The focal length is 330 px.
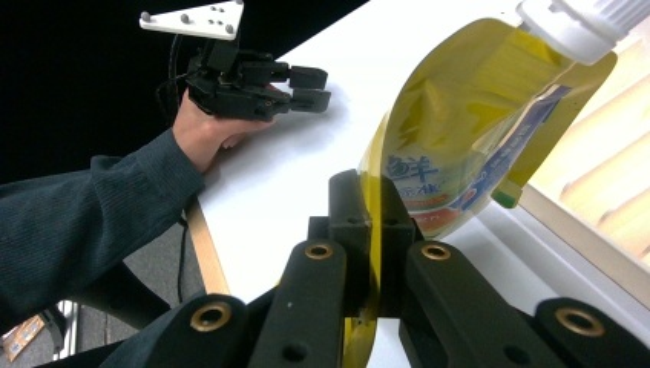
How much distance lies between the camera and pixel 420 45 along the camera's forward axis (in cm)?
41.3

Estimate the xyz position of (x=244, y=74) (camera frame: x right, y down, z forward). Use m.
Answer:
(-0.083, -0.113, 0.346)

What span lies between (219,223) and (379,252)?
1.005 feet

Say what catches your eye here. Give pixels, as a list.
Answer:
- yellow film (376, 230)
- cap (572, 23)

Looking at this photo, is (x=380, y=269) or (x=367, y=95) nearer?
(x=380, y=269)

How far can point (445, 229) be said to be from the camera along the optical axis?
0.631ft

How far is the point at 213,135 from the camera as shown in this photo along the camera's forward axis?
34.3 cm

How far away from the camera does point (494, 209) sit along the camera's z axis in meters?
0.269

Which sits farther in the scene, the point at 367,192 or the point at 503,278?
the point at 503,278

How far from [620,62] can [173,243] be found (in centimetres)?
128.7

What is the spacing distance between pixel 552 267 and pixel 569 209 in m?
0.058

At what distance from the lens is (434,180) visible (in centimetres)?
16.0

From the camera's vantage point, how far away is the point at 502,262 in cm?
24.5

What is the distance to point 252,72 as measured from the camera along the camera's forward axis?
0.347m

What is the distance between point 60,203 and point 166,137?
4.95 inches

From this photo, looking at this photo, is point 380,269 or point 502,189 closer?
point 380,269

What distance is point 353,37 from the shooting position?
0.468m

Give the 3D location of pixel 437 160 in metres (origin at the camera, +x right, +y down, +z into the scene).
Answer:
(0.051, -0.010, 0.149)
